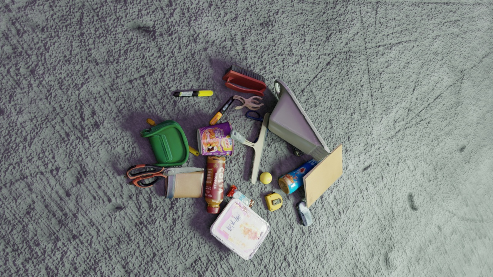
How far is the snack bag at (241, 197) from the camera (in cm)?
114.9
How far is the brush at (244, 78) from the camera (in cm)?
114.6
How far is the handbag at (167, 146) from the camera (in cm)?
102.6
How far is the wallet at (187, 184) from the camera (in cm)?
107.4
